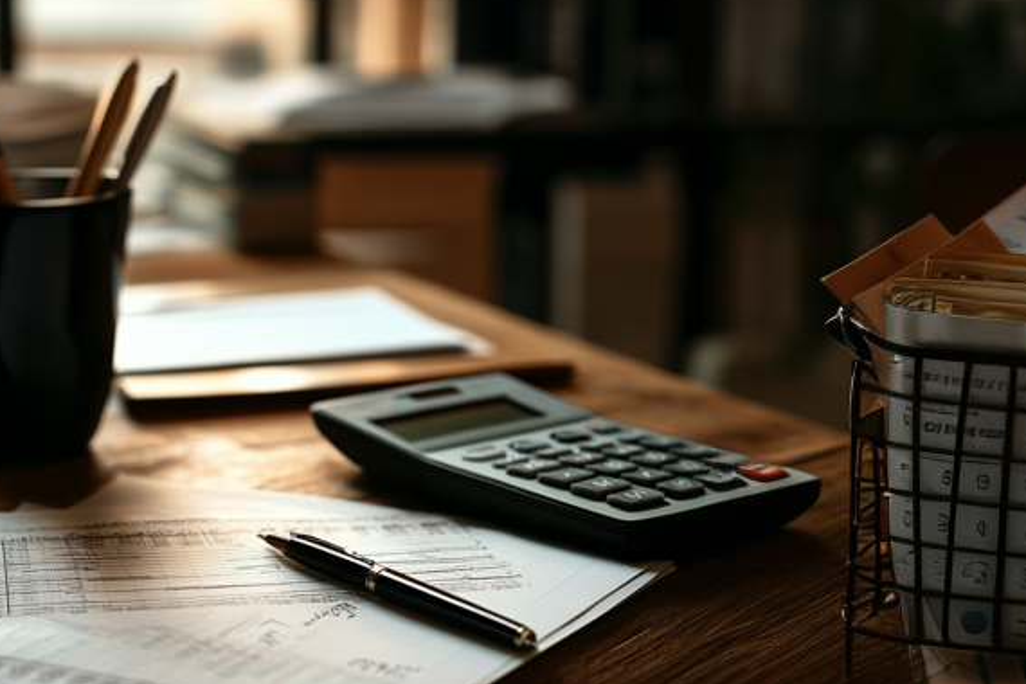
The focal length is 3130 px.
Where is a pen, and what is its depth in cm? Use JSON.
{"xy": [398, 587], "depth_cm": 110.9}
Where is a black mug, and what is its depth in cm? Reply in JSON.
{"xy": [9, 312], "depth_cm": 132.3}
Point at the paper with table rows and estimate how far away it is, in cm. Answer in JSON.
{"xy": [197, 630], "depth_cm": 107.9}
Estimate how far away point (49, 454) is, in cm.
135.2
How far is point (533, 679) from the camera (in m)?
1.066
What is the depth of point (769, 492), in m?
1.210
